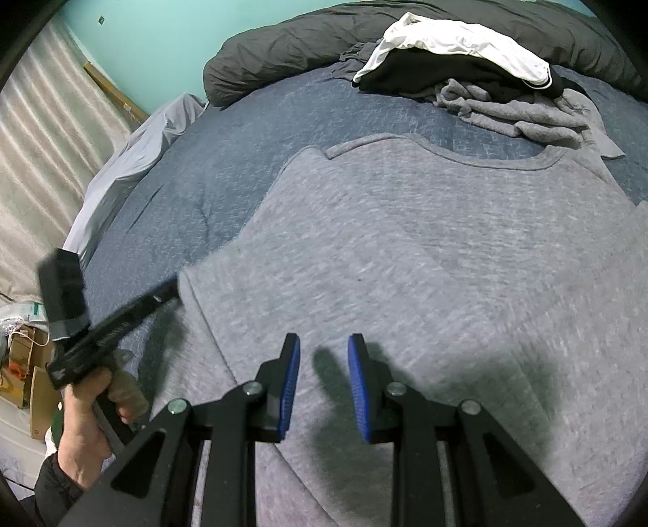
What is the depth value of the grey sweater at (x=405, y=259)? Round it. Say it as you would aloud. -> sixteen centimetres
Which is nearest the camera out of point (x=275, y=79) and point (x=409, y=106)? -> point (x=409, y=106)
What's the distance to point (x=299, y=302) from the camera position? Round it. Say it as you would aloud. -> eighteen centimetres
